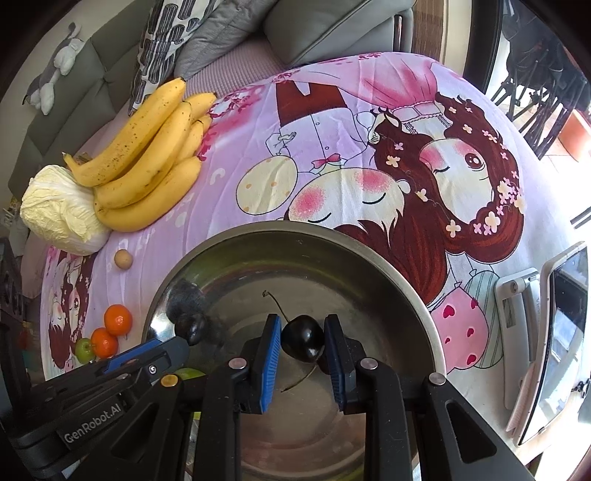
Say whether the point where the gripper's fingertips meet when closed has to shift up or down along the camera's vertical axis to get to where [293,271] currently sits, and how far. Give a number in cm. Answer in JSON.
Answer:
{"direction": "up", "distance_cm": 2.9}

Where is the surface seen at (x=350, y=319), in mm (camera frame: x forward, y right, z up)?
(151, 35, -41)

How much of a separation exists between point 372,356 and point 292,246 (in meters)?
0.09

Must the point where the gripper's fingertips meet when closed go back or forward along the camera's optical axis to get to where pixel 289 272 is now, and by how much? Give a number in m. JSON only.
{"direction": "forward", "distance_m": 0.040}

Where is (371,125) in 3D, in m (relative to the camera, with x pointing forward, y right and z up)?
(0.191, 0.072, 0.136)

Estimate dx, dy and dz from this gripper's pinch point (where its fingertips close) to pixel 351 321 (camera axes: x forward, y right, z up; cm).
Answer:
(2.1, 3.5, -0.5)

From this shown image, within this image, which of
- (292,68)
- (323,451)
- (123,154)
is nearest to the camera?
(323,451)

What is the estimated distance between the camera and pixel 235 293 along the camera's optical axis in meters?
0.18

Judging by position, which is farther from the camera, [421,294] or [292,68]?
[292,68]

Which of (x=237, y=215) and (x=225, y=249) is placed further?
(x=237, y=215)

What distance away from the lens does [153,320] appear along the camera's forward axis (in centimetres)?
15.9

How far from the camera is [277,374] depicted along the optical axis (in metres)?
0.15

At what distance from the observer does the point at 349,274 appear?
146 millimetres

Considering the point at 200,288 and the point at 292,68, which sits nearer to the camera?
the point at 200,288

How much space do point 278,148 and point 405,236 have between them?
149mm

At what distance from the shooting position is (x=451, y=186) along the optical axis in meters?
0.15

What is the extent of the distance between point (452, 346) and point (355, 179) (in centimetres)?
14.9

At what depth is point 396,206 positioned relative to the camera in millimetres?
160

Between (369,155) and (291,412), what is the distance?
0.720ft

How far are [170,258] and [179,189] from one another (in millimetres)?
80

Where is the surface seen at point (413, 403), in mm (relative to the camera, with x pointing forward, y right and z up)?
(63, 41, -51)

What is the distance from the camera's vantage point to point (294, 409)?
142 mm

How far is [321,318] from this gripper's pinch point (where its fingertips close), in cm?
3.1

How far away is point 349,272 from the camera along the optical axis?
145 millimetres

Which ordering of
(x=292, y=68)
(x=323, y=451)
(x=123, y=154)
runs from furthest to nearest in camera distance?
(x=292, y=68) → (x=123, y=154) → (x=323, y=451)

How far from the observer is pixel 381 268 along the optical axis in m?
0.13

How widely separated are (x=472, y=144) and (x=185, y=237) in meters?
0.30
